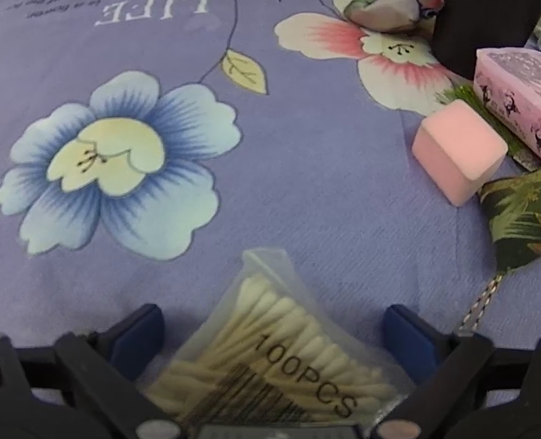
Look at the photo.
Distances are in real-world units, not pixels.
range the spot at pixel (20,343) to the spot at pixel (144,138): 121 mm
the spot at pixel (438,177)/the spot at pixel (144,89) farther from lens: The spot at pixel (144,89)
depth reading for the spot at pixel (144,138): 208 mm
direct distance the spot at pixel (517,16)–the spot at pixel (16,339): 320 mm
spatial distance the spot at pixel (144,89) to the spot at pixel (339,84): 118 mm
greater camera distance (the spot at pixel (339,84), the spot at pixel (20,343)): The spot at pixel (339,84)
